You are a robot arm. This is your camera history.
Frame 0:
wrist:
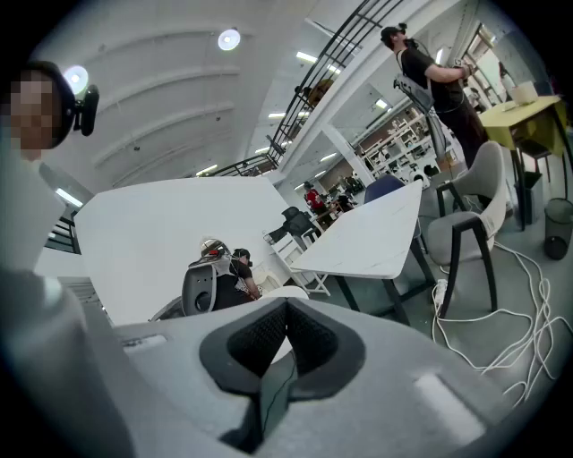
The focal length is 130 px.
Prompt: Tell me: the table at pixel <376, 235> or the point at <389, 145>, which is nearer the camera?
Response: table at pixel <376, 235>

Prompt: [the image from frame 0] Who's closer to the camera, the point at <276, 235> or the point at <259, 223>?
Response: point at <276, 235>

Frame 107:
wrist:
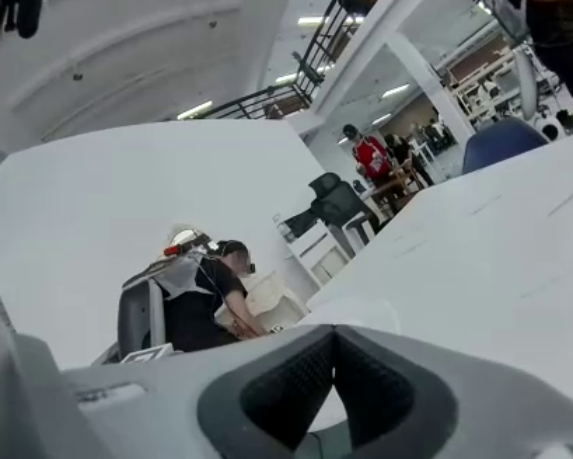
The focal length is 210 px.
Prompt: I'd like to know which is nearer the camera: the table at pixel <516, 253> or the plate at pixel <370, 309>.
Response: table

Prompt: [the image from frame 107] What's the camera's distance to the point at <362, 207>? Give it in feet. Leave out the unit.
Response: 5.8

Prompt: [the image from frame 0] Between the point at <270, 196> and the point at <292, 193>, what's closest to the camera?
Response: point at <270, 196>

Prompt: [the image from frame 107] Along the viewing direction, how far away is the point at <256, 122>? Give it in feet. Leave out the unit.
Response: 7.7

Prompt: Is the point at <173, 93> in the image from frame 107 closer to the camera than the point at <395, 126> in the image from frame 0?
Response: no

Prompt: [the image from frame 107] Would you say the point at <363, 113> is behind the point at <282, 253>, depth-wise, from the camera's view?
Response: yes

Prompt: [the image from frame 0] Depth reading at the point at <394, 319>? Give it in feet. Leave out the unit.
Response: 2.2

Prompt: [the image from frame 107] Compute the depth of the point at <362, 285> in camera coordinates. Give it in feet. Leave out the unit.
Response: 1.7

